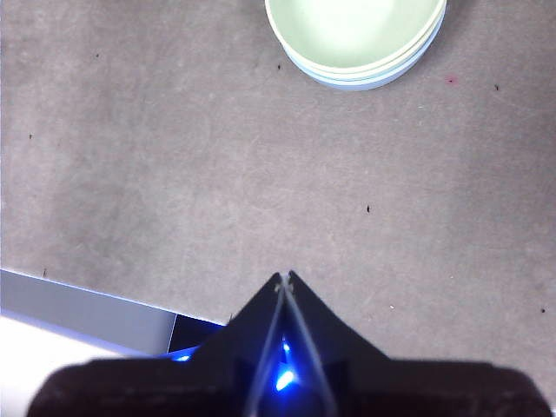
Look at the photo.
Query: What margin of depth does the surface at (268,97) have over the surface at (499,174)?
Result: Around 6.1 centimetres.
Query: In this picture, how far from the camera is the stacked bowls at (356,39)?
Result: Around 36.5 centimetres.
Query: Which of the surface at (458,135) or the surface at (137,218) is the shorter distance from the camera?
Result: The surface at (458,135).
Query: Along the viewing direction, how far away is the surface at (191,244)?
Result: Around 39.0 centimetres.
Query: The surface at (173,147) — depth?
Result: Around 40.7 centimetres.
Query: the surface at (307,88) further than 20 centimetres from cam
Result: Yep.
